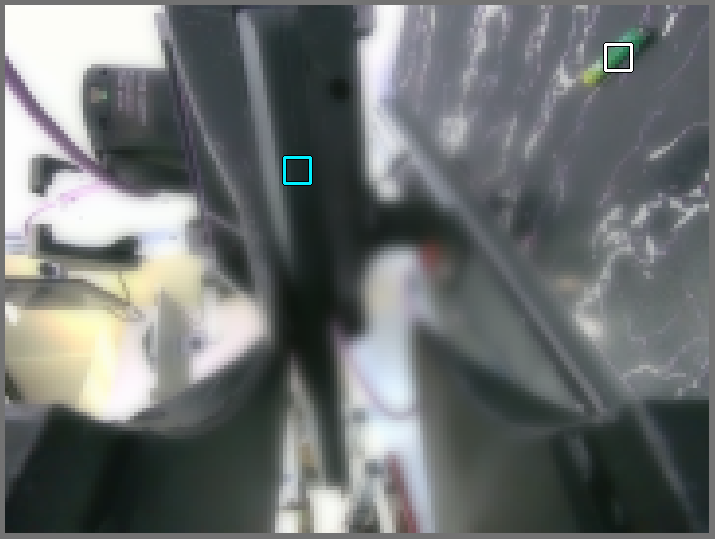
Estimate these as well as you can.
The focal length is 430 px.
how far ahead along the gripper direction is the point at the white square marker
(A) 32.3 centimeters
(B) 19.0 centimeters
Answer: (B)
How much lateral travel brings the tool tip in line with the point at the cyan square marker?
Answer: 1.2 centimeters left
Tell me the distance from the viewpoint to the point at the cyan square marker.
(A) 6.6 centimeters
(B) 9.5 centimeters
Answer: (B)
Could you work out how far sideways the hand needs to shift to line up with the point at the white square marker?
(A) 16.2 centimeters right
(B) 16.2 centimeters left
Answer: (A)
